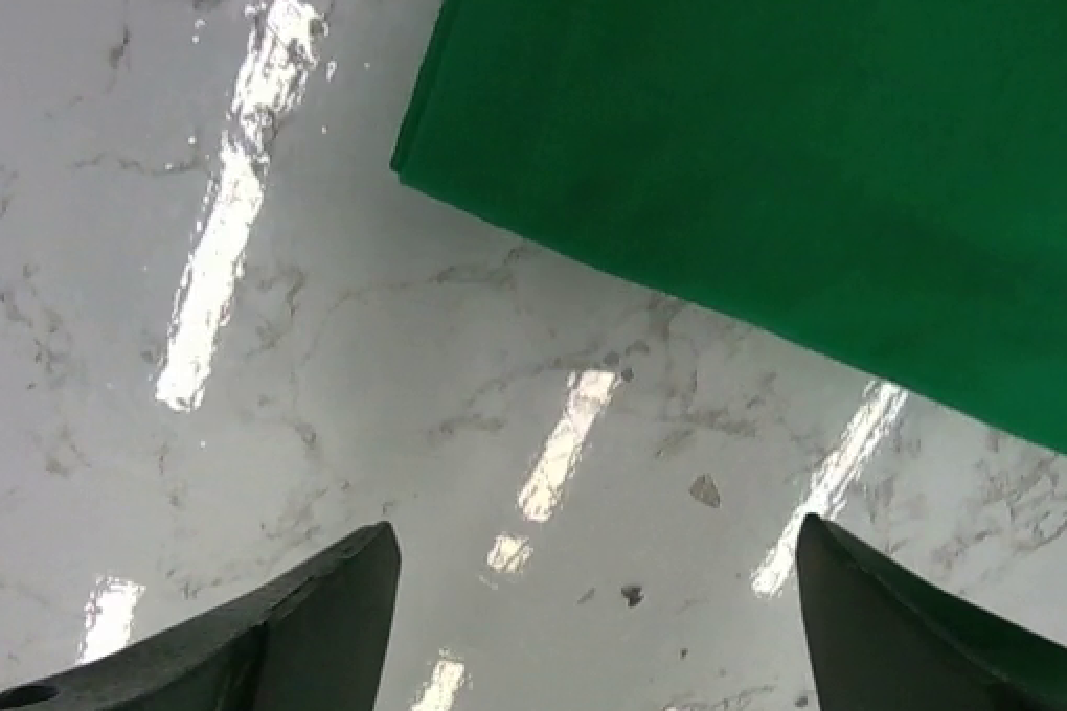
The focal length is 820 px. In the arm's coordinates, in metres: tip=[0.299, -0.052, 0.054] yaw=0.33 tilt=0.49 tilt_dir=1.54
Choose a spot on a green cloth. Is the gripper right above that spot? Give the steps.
Green cloth: at (955, 162)
Where the gripper would land: (558, 446)
Gap right in the image ≈ 0.086 m
Gap up in the image ≈ 0.062 m
Image right, in the arm's axes = (cos(yaw), sin(yaw)) = (cos(0.33), sin(0.33)) = (0.946, 0.324)
Image up, in the arm's axes = (-sin(yaw), cos(yaw)) = (-0.324, 0.946)
Move = gap right × image right + gap up × image up = 0.086 × (0.946, 0.324) + 0.062 × (-0.324, 0.946) = (0.061, 0.087) m
New position = tip + move = (0.299, -0.052) + (0.061, 0.087) = (0.360, 0.035) m
Distance to move = √(0.061² + 0.087²) = 0.106 m
Lined up (within 0.02 m)? 0.106 ≥ 0.02, so no
